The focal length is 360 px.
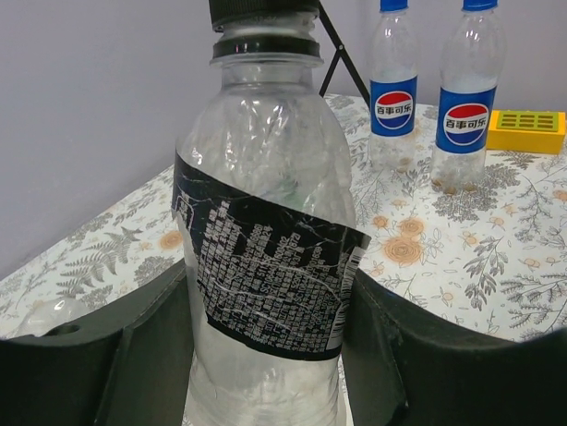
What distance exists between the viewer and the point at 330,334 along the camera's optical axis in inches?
4.10

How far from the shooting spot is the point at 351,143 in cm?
63.8

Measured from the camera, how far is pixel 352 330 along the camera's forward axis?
0.109 metres

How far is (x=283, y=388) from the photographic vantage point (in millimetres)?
107

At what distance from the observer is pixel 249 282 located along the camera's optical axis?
0.308ft

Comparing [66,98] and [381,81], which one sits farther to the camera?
[66,98]

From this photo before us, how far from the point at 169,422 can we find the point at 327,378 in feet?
0.158

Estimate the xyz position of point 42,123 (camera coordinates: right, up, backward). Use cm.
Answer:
(-35.8, 13.3, -52.3)

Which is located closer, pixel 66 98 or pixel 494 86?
pixel 494 86

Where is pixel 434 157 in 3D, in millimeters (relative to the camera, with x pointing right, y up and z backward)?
(199, 73, -483)

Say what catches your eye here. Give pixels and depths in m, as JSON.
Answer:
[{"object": "black-labelled bottle", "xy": [261, 226], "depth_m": 0.089}]

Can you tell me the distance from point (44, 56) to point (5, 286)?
336 millimetres

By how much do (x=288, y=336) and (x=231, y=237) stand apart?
0.032 meters

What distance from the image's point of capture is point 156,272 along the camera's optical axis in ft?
1.554

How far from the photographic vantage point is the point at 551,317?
1.100 feet

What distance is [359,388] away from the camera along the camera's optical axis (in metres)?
0.100

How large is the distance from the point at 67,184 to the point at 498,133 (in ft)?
2.188

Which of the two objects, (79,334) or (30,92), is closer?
(79,334)
